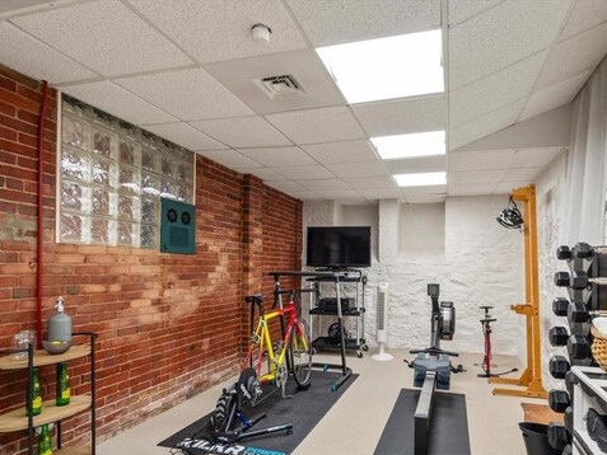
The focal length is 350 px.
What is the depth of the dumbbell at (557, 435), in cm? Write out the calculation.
Edge pixels: (556, 423), (556, 451)
Physical size ~ 12.8 cm
Size in pixels = 451 - 423 = 28 px
Depth = focal length * physical size / size in pixels = 350 * 12.8 / 28 = 160.0 cm
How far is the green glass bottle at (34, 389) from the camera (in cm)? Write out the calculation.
Edge pixels: (37, 369), (35, 416)
Physical size ~ 27.1 cm
Size in pixels = sqrt((37 - 35)**2 + (416 - 369)**2) = 47 px
Depth = focal length * physical size / size in pixels = 350 * 27.1 / 47 = 201.8 cm
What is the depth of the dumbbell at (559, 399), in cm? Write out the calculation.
Edge pixels: (559, 389), (559, 413)
Physical size ~ 11.0 cm
Size in pixels = 413 - 389 = 24 px
Depth = focal length * physical size / size in pixels = 350 * 11.0 / 24 = 160.4 cm
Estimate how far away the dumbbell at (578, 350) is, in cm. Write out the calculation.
Edge pixels: (580, 335), (580, 365)
Physical size ~ 13.3 cm
Size in pixels = 365 - 335 = 30 px
Depth = focal length * physical size / size in pixels = 350 * 13.3 / 30 = 155.2 cm
